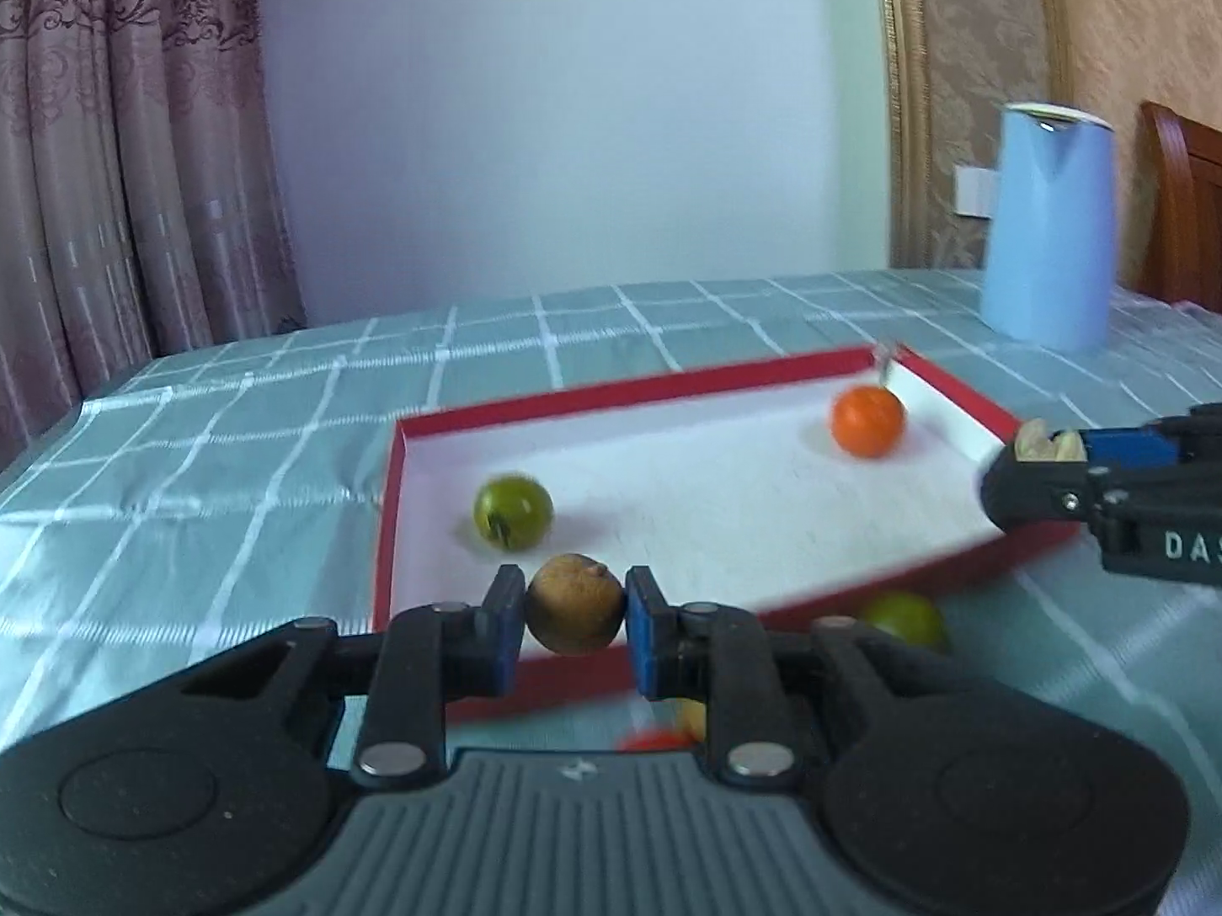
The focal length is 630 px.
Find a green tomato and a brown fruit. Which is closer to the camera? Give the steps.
Green tomato: pixel (513, 511), depth ≈ 26.9 cm
Brown fruit: pixel (574, 599), depth ≈ 13.3 cm
Depths: 13.3 < 26.9
Closer: brown fruit
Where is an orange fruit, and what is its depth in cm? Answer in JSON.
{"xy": [864, 420], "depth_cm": 31.7}
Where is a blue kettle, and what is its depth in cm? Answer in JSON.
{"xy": [1051, 233], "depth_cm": 44.5}
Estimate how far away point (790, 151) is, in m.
1.057
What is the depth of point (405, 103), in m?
1.108
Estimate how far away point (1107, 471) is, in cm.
13.5
